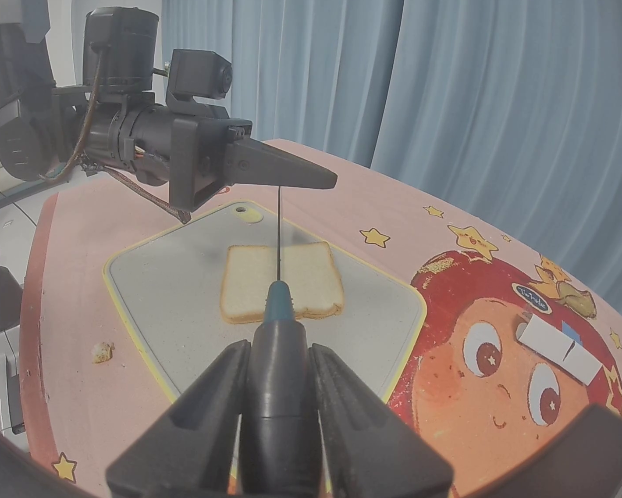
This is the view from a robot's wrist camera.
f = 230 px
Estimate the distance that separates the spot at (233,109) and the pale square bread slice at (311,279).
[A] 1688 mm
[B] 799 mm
[A]
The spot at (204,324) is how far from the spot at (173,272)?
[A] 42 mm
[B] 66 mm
[B]
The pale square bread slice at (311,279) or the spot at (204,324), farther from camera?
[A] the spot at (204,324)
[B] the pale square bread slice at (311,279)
[B]
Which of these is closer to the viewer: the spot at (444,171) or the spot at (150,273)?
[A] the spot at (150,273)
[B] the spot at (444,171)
[A]
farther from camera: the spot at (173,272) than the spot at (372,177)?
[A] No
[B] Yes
[A]
